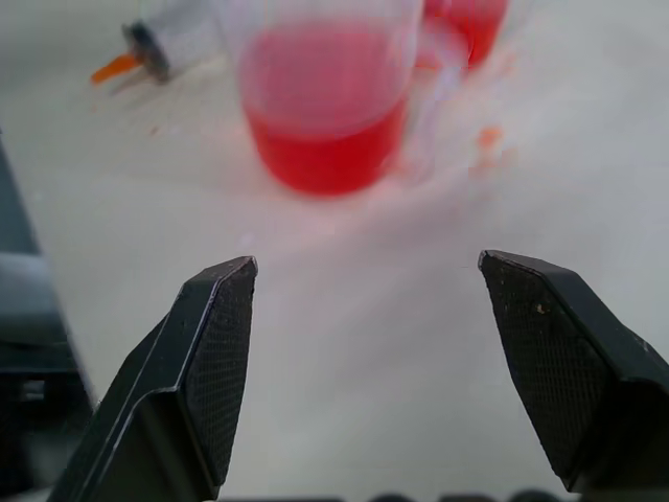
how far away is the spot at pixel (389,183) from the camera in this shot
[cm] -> 23.5 centimetres
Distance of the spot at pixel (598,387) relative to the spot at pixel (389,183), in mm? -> 184 millimetres
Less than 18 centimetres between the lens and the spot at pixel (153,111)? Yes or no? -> No
